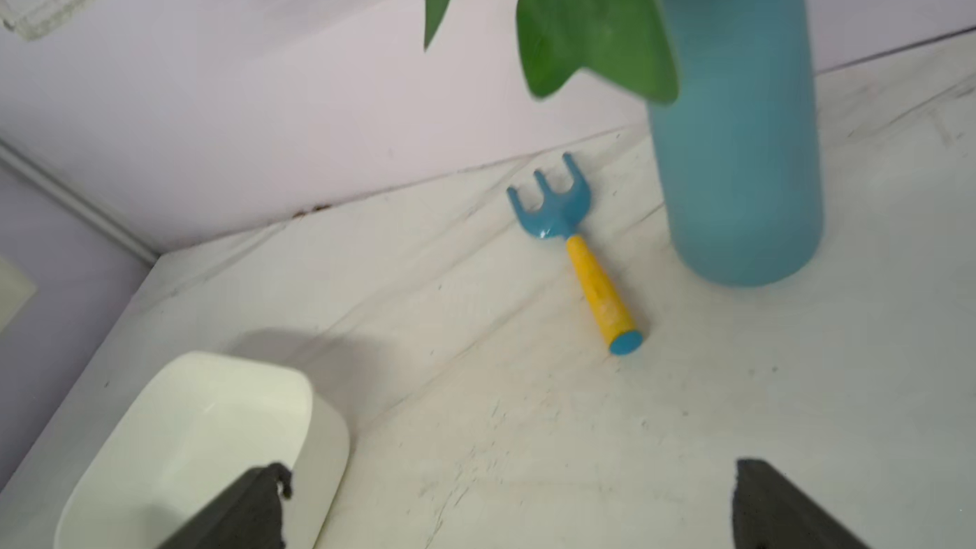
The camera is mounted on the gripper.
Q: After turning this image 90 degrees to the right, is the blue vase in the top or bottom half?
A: bottom
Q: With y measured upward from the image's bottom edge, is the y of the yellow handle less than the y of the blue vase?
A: yes
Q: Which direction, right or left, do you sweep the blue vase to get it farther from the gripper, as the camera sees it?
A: right
